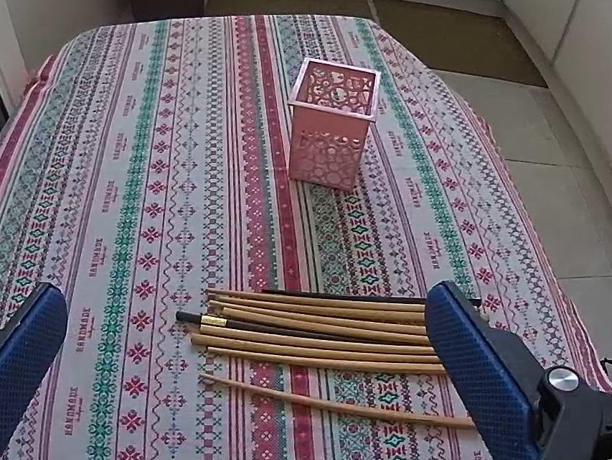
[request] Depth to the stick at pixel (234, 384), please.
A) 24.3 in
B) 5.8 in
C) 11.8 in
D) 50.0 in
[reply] C)
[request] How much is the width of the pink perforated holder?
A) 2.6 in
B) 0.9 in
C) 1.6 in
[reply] A)
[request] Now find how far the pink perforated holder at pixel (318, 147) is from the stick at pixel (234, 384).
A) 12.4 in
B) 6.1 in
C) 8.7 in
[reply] C)
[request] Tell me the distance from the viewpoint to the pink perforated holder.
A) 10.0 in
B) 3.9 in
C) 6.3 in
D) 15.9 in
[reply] D)
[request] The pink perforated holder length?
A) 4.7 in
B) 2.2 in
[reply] A)
